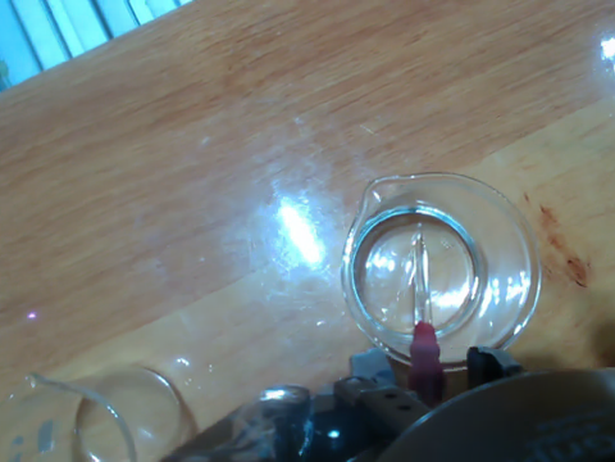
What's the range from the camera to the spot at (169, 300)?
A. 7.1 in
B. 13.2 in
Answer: B. 13.2 in
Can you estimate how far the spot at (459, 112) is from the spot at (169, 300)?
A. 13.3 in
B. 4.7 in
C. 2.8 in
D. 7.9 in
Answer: D. 7.9 in
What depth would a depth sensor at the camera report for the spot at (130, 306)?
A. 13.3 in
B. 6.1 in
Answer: A. 13.3 in
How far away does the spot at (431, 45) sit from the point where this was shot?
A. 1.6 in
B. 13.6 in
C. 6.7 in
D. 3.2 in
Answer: B. 13.6 in
